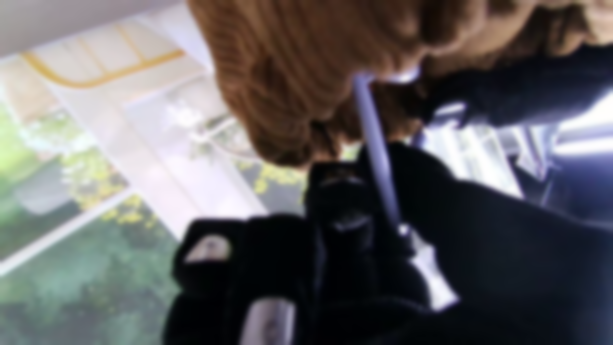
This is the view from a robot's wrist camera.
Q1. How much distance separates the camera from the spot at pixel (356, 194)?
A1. Depth: 9.4cm.

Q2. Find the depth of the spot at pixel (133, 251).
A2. Around 34.7cm.

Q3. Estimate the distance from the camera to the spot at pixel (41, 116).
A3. 32.3cm or so.

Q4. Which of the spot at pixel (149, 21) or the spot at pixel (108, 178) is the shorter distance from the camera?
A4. Going with the spot at pixel (108, 178).

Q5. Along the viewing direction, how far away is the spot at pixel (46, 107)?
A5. About 32.7cm.

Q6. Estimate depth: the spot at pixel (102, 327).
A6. I'd say 31.7cm.

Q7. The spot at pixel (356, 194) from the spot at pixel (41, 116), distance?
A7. I get 43.1cm.

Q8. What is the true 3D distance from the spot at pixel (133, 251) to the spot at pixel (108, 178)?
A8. The distance is about 10.2cm.

